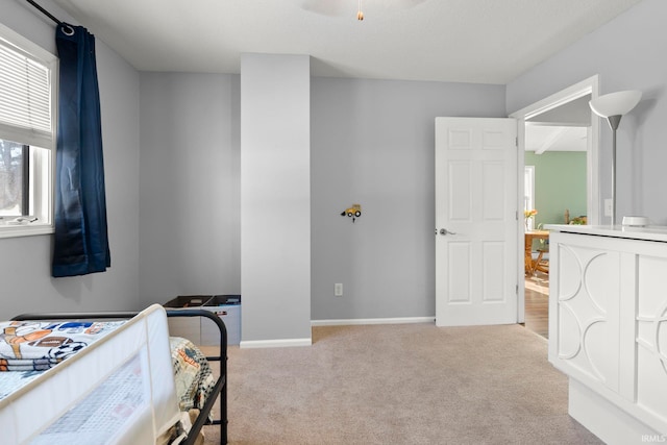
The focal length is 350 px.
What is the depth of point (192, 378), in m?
1.376
